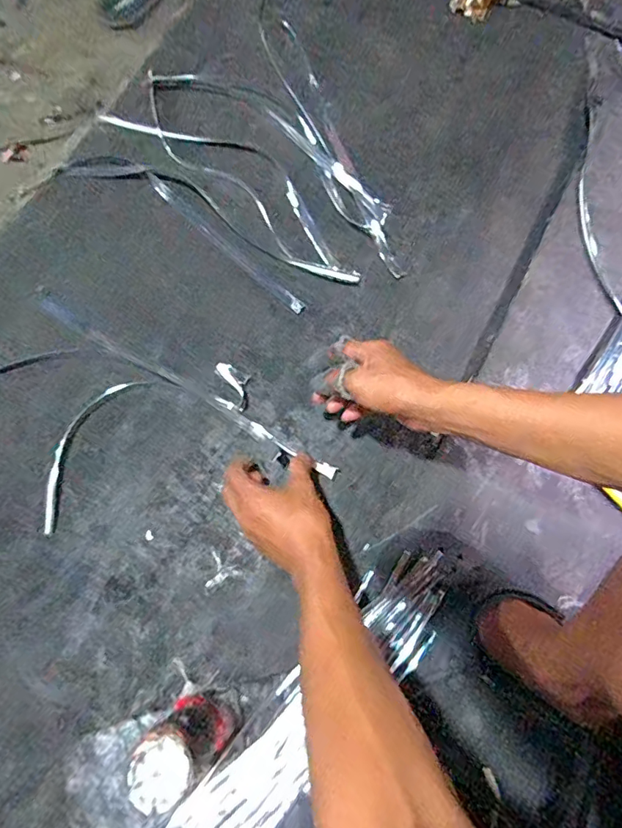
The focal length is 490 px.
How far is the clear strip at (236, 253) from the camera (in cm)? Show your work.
Edge pixels: (151, 173), (305, 309)
Actual span ≈ 28.9 cm
Span in the image = sqrt((305 - 151)^2 + (309 - 173)^2) = 205 px
Distance from the camera = focal length * actual span / span in the image = 490 * 28.9 / 205 = 69.1 cm
